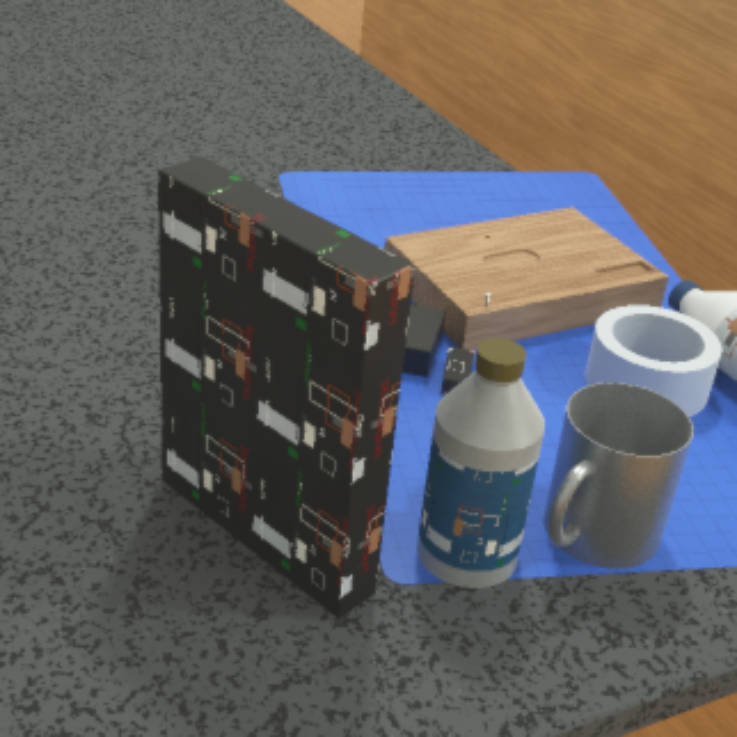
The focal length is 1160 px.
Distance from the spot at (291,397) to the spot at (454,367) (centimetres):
30.2
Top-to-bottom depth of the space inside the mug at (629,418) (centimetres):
9.5
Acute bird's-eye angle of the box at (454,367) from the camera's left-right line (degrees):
81
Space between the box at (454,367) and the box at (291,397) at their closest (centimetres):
20.8
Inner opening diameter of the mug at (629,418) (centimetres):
8.1
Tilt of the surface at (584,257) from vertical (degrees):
90
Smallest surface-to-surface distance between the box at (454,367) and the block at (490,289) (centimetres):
2.1
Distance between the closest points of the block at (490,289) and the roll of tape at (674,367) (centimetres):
4.7
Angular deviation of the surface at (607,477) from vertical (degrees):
1
